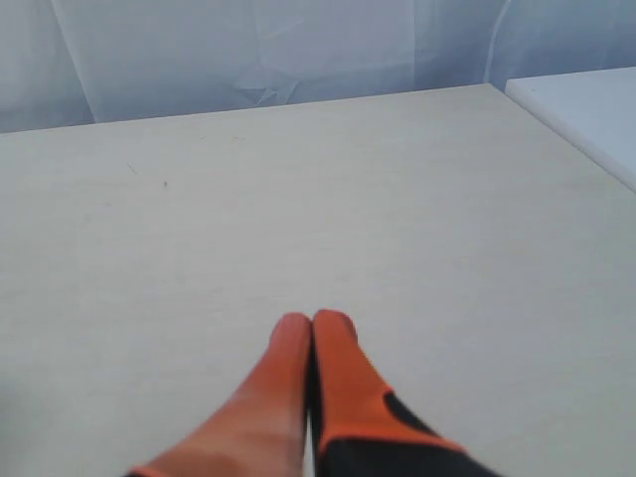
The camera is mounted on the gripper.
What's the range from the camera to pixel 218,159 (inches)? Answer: 21.0
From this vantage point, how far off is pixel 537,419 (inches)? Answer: 10.8
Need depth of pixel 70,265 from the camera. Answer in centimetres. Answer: 38.7
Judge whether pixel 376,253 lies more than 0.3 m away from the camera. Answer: Yes
